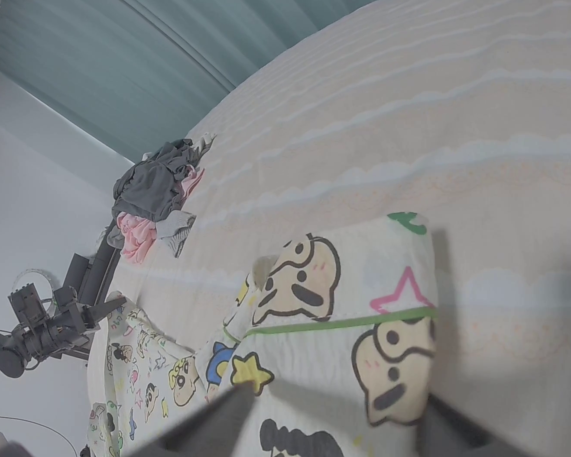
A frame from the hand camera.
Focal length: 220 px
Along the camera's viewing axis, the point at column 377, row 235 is 7.8 centimetres out.
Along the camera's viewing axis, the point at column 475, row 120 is 10.4 centimetres out.
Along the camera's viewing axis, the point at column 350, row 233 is 8.5 centimetres out.
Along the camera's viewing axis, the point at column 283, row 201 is 19.3 centimetres out.
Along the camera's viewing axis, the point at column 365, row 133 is 16.8 centimetres out.
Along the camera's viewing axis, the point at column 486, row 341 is 5.5 centimetres out.
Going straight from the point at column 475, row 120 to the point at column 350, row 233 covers 11.6 centimetres.
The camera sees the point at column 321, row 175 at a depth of 17.6 centimetres.
